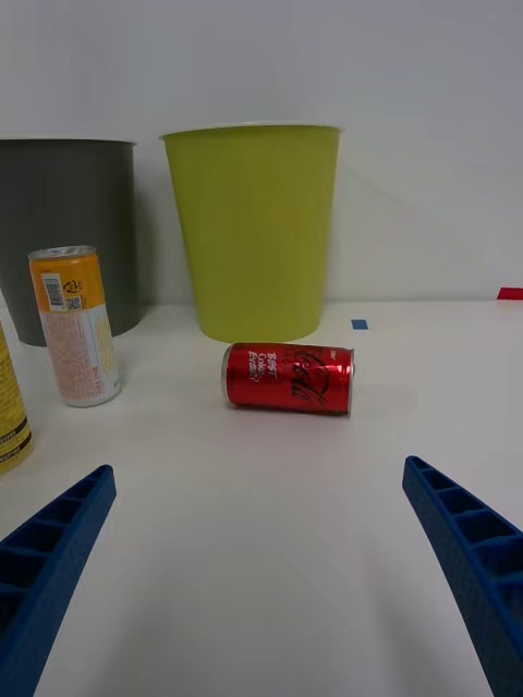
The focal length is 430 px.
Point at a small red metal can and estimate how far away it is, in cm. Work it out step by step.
Location: (290, 379)
Edges: (226, 374), (351, 382)
Apparent span = √((351 − 226)² + (382 − 374)²) = 125 px
Actual span ≈ 9.9 cm
Depth = focal length × actual span / apparent span = 430 × 9.9 / 125 = 34.1 cm
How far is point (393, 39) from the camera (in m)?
0.520
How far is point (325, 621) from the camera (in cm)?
19.1
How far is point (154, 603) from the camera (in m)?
0.202
